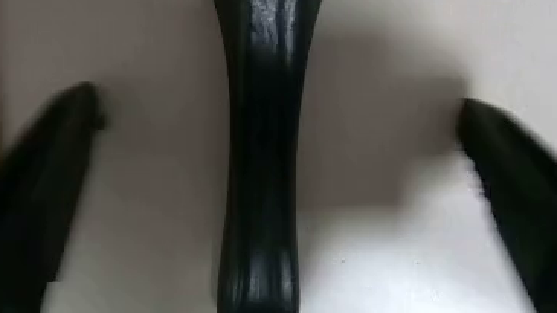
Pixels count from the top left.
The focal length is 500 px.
Query: How far from the camera would you say pixel (157, 151) is (centimetres)? Answer in JSON.
Result: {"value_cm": 13.0}
Query: From the camera's viewpoint, is pixel (286, 225) closer in than pixel (441, 303)? Answer in JSON.
Result: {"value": true}
Query: depth of pixel (385, 197)
Report lengths in centimetres. Answer in JSON.
Result: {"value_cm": 14.1}
Query: How far is pixel (70, 103) located from pixel (441, 303) (centimetres)? Answer in JSON.
Result: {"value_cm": 11.5}
Query: Is pixel (392, 0) more distant from the camera than 31 cm? Answer in JSON.
Result: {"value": false}
Query: Determine whether pixel (70, 103) or pixel (424, 11) is closer to the camera. Answer in JSON.
Result: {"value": "pixel (70, 103)"}
Query: Pixel (392, 0) is how far from pixel (385, 197) (centimetres)? Answer in JSON.
Result: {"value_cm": 5.3}
